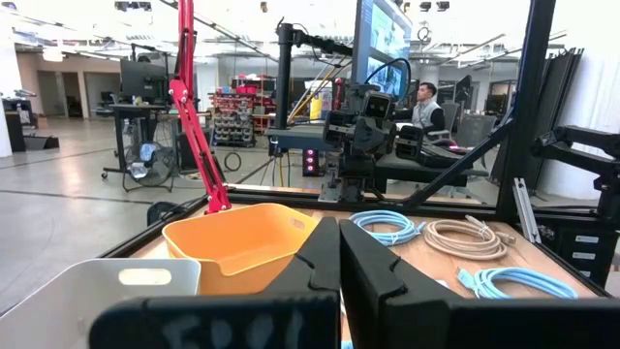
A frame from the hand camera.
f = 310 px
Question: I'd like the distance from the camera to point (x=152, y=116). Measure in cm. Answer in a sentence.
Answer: Relative to the camera, point (x=152, y=116) sits at a depth of 350.5 centimeters.

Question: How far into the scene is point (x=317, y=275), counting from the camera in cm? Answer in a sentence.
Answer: The image puts point (x=317, y=275) at a depth of 6.7 centimeters.

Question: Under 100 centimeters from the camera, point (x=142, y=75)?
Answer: No.

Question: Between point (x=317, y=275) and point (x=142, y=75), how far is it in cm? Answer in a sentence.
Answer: The vector from point (x=142, y=75) to point (x=317, y=275) has a length of 390.9 centimeters.

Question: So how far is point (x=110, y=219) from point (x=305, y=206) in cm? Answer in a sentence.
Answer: The distance from point (x=110, y=219) to point (x=305, y=206) is 231.3 centimeters.

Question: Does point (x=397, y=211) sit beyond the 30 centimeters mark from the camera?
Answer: Yes.

